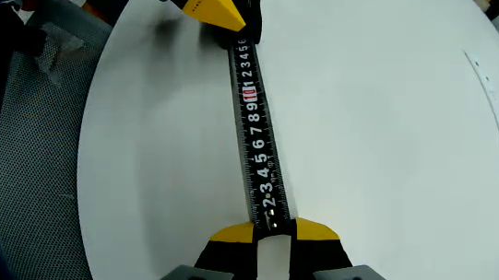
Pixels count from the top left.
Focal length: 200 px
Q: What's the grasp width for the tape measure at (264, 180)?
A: 2.2cm
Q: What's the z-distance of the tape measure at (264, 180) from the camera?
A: 11.2cm
